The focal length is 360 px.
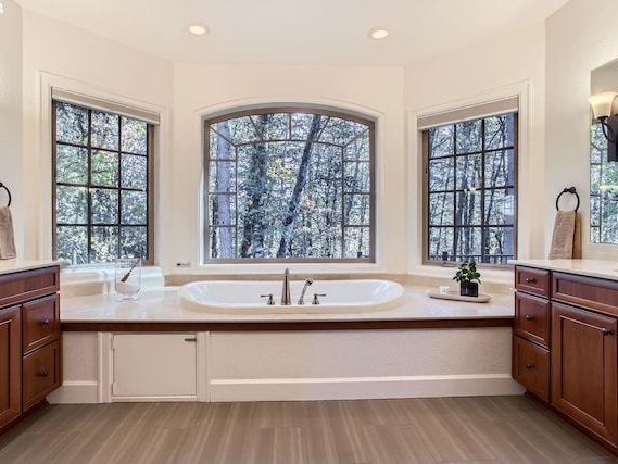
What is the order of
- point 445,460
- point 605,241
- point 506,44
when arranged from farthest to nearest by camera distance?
point 506,44, point 605,241, point 445,460

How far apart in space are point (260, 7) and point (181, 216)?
1.77 metres

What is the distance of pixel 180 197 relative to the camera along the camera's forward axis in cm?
317

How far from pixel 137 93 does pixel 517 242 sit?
10.9 feet

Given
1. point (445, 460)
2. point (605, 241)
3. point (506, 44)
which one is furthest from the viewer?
point (506, 44)

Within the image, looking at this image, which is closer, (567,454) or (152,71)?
(567,454)

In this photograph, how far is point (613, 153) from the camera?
2.21m

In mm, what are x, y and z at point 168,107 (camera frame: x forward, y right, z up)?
(3155, -1246, 1109)

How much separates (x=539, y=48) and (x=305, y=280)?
2503mm

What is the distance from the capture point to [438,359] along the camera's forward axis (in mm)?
2265

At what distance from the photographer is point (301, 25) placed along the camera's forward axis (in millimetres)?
2628

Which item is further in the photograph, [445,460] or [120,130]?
[120,130]

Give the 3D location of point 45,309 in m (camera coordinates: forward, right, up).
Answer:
(1.96, -1.47, -0.43)

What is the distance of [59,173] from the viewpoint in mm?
2699

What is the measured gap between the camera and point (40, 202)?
253cm

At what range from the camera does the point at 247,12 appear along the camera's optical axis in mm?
2472

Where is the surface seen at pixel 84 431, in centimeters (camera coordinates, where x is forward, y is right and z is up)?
(184, -117, -104)

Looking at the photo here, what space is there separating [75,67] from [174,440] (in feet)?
8.75

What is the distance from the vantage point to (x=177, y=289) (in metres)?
2.98

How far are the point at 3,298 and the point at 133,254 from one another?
140 cm

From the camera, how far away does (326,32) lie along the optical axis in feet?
8.92

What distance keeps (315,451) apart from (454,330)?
3.72ft

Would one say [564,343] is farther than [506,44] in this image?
No
